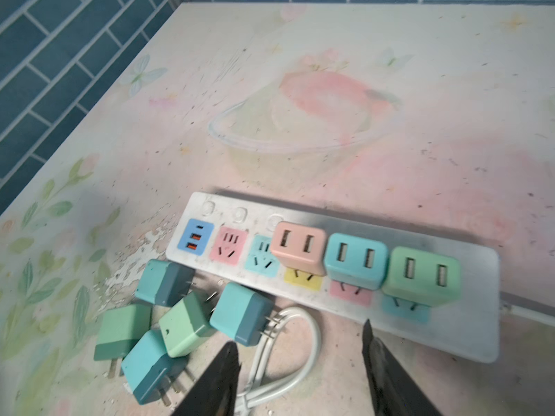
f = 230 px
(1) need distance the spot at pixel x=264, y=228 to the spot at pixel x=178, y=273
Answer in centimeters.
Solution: 10.5cm
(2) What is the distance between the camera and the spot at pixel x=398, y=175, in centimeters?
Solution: 24.9cm
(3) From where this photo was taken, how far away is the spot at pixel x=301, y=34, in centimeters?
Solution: 41.1cm
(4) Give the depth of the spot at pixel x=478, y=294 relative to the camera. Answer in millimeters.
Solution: 156mm
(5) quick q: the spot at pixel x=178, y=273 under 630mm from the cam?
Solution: yes
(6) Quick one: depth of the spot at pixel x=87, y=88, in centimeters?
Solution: 56.2cm
